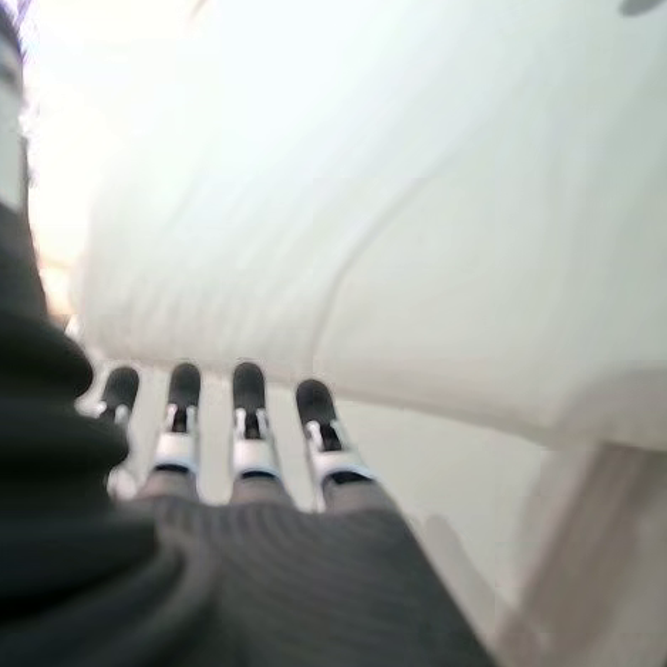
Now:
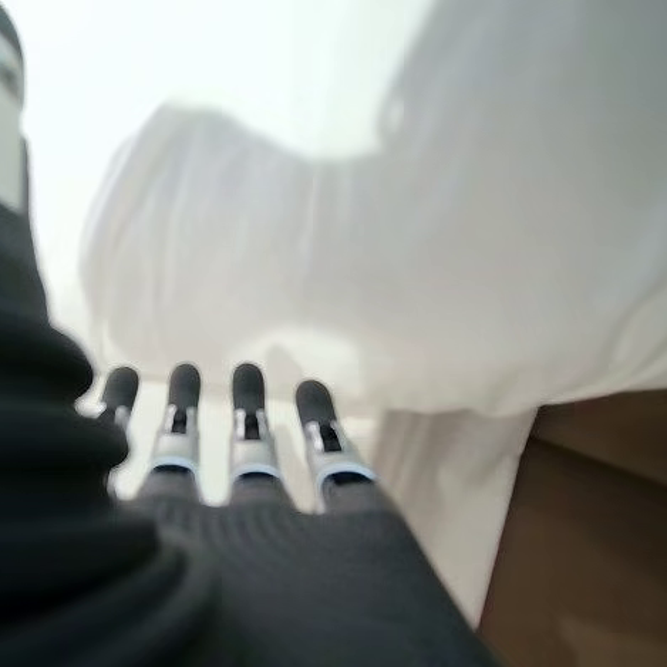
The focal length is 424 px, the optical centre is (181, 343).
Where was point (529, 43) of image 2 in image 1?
out of view
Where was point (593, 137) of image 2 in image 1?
out of view
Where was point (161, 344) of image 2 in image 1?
[359, 378]
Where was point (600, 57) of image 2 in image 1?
out of view
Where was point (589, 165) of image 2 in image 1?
out of view
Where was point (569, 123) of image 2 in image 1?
out of view
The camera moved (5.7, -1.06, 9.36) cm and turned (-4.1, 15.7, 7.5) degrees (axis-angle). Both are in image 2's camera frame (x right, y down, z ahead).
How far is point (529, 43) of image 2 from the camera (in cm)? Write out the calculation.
In image 1: out of view, so can't triangulate
Depth ≈ 15.3 cm
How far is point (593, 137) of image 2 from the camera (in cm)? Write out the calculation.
In image 1: out of view, so can't triangulate
Depth ≈ 14.4 cm
